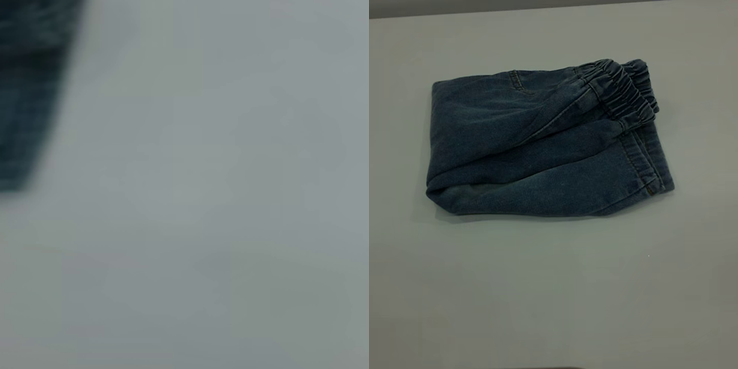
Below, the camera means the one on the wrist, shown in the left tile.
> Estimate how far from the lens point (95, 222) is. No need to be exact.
Point (95, 222) sits about 50 cm away.
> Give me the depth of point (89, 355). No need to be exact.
Somewhere near 45 cm.
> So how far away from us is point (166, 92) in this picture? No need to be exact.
Estimated at 55 cm.
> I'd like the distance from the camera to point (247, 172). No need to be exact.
52 cm or so.
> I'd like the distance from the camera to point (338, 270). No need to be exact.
It's about 48 cm away.
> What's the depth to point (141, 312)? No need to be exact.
Around 47 cm.
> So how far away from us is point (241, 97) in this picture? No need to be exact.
55 cm or so.
